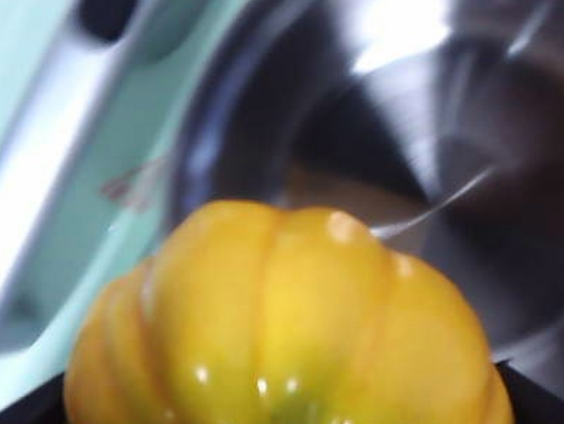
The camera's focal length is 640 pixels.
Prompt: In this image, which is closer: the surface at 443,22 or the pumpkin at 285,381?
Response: The pumpkin at 285,381 is nearer.

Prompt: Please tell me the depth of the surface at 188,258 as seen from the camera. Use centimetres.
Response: Approximately 10.0 cm.

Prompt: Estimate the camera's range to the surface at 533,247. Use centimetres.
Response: It's about 20.5 cm away.

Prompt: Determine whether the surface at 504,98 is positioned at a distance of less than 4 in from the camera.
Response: no

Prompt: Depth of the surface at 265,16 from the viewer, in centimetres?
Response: Around 18.6 cm.

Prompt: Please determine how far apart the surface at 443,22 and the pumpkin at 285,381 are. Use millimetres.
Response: Straight line: 141 mm.

